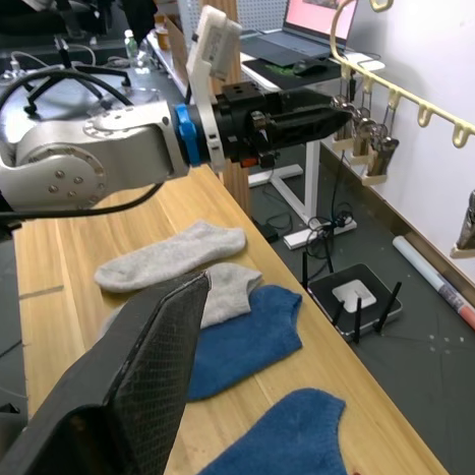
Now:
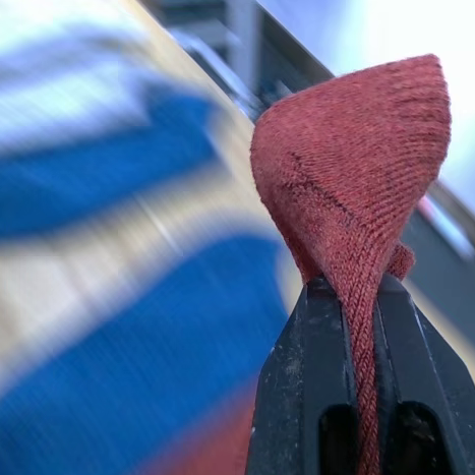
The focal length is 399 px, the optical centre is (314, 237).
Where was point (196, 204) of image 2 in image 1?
[285, 373]
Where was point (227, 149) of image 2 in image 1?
[304, 330]
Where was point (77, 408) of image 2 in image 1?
out of view
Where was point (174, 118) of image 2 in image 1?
[271, 309]
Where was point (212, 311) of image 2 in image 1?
[296, 452]
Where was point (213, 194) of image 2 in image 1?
[295, 365]
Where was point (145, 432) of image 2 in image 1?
out of view
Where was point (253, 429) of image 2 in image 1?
on the gripper
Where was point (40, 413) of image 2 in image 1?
out of view
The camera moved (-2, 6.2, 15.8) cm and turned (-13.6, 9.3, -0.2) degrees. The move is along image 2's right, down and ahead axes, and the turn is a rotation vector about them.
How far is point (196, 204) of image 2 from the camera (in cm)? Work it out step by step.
Same point in image 1: (285, 373)
Lens distortion: small
Without the rotation = (285, 373) rotated by (13.6, -9.3, 0.2) degrees = (221, 275)
Parallax in y = 275 - 204 = 71 px
Pixels from centre = 275 - 237 = 38 px
Depth = (focal length × move down - pixels from centre × move ahead) / parallax = (399 × 6.2 - 38 × 15.8) / 71 = (2473.8 - 600.4) / 71 = 1873.4 / 71 = 26.4 cm
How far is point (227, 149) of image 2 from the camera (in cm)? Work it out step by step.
Same point in image 1: (304, 330)
Lens distortion: small
Without the rotation = (304, 330) rotated by (13.6, -9.3, 0.2) degrees = (239, 234)
Parallax in y = 234 - 149 = 85 px
Pixels from centre = 234 - 237 = -3 px
Depth = (focal length × move down - pixels from centre × move ahead) / parallax = (399 × 6.2 - (-3) × 15.8) / 85 = (2473.8 - (-47.4)) / 85 = 2521.2 / 85 = 29.7 cm
